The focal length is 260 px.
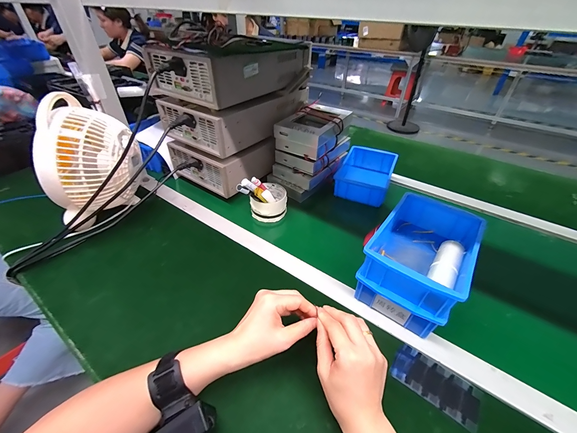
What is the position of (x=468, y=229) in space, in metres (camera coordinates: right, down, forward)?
(0.314, 0.022, 0.446)

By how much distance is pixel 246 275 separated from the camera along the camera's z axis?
0.473 m

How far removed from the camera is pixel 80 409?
10.64 inches

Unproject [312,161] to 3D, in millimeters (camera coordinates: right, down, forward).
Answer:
(57, -135, 623)

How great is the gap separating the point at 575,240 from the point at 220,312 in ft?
2.577

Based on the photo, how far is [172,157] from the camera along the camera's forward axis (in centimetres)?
69.7

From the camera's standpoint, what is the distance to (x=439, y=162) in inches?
33.23

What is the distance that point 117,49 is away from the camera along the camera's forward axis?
1927 millimetres

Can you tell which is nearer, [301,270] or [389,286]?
[389,286]

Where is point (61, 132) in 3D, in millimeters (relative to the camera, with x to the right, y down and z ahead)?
(-416, -155, 470)

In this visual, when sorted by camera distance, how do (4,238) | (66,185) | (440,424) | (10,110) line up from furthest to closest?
(10,110) → (4,238) → (66,185) → (440,424)

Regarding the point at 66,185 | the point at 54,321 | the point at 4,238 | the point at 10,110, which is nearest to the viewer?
the point at 54,321

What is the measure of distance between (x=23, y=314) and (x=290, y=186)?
93.6cm

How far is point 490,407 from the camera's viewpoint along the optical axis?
335 mm

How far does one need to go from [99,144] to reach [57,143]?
2.42 inches

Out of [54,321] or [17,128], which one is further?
[17,128]

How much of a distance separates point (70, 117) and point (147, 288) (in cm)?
35.9

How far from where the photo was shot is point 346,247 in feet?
2.360

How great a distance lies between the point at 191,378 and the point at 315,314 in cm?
16.4

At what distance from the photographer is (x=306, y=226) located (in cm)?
72.3

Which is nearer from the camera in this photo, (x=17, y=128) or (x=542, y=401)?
(x=542, y=401)

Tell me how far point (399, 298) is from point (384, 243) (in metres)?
0.110

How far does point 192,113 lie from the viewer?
569 millimetres
